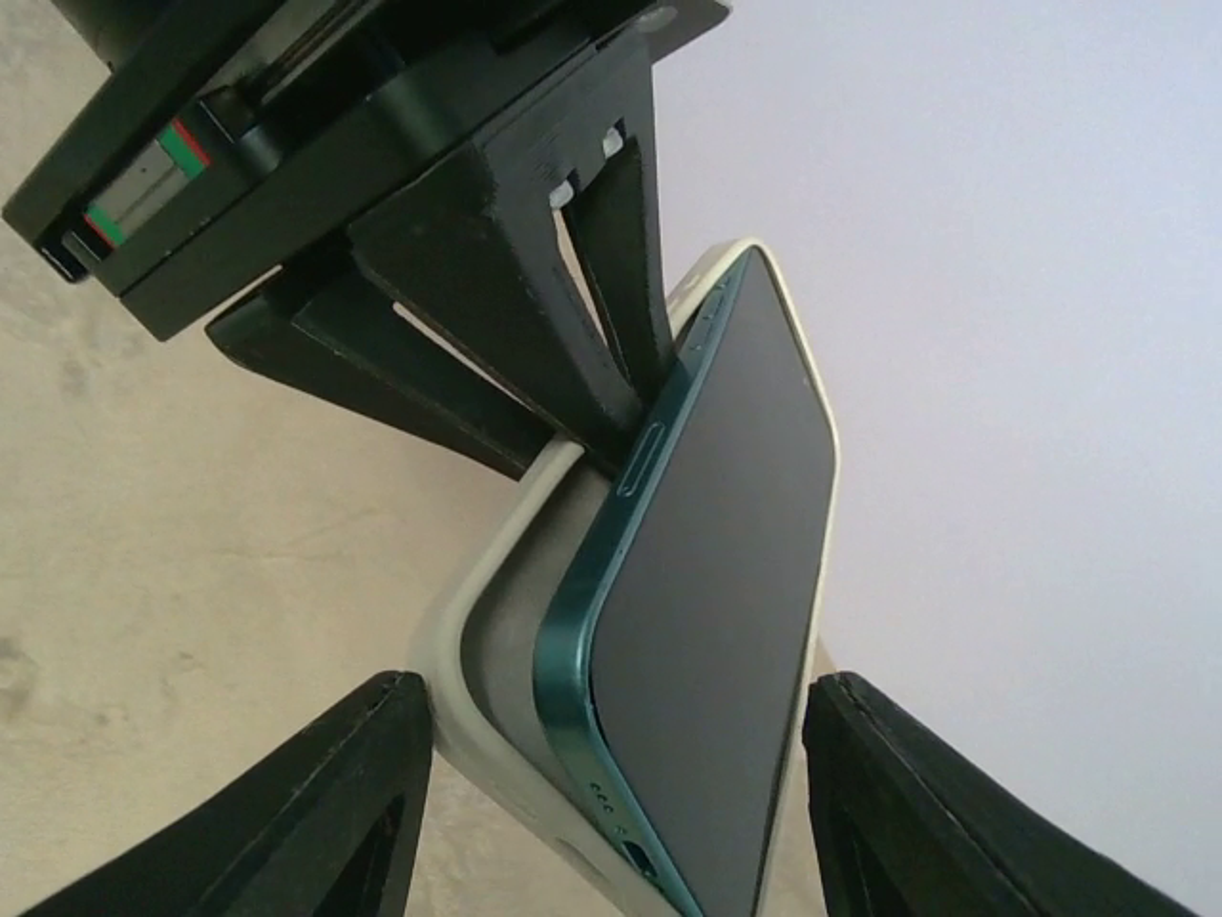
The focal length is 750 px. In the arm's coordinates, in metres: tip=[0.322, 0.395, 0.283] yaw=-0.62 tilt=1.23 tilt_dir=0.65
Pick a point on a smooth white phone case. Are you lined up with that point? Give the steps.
Smooth white phone case: at (472, 648)
Where the gripper would land if lowered straight down: (616, 714)
Gap right in the picture ≈ -0.016 m
Gap up in the picture ≈ 0.008 m
Picture right, in the arm's axes = (cos(yaw), sin(yaw)) = (cos(-0.62), sin(-0.62)) = (0.814, -0.581)
Picture up, in the arm's axes = (-sin(yaw), cos(yaw)) = (0.581, 0.814)
Move = gap right × picture right + gap up × picture up = -0.016 × (0.814, -0.581) + 0.008 × (0.581, 0.814) = (-0.008, 0.016) m
New position = tip + move = (0.322, 0.395) + (-0.008, 0.016) = (0.314, 0.411) m
Distance to move = √((-0.008)² + 0.016²) = 0.018 m
Lined up (within 0.02 m)? 0.018 < 0.02, so yes
